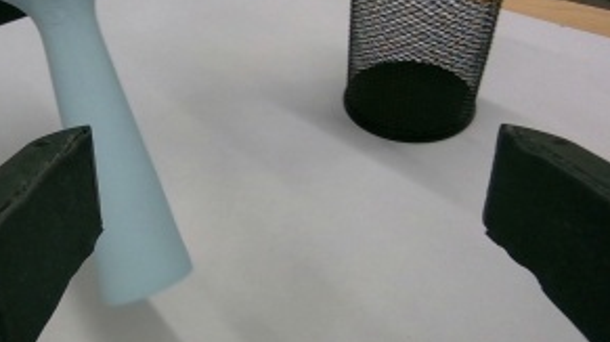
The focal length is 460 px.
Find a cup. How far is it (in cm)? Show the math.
Pixel: (424, 28)
Opposite edges: (351, 36), (491, 36)
Span in pixels = 491 − 351 = 140 px
Actual span ≈ 7.3 cm
Distance from the camera = focal length × actual span / span in pixels = 460 × 7.3 / 140 = 24.0 cm
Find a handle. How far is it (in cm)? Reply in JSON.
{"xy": [143, 259], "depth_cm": 14.5}
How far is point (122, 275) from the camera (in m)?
0.144
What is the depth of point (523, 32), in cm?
35.8
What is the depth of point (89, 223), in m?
0.088
